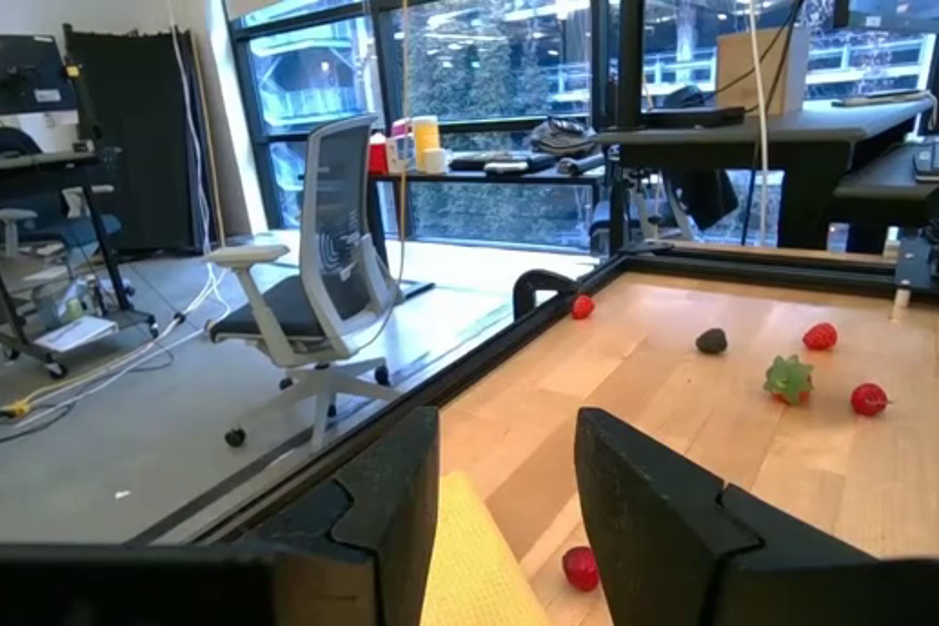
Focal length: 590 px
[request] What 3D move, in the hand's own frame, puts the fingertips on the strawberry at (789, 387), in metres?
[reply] Move the gripper 0.249 metres to the right, 0.143 metres down and 0.320 metres forward.
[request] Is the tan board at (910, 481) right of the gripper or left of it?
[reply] From what I can see, right.
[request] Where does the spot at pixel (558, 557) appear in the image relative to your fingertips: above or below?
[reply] The spot at pixel (558, 557) appears below the fingertips in the image.
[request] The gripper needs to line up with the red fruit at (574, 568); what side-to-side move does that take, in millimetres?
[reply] Roughly 52 millimetres to the right.
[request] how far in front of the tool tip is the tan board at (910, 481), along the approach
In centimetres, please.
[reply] 21.9 centimetres forward.
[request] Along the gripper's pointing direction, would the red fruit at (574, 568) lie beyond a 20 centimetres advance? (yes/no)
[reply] no
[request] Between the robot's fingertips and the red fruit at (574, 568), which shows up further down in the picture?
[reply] The red fruit at (574, 568) is further down in the picture.
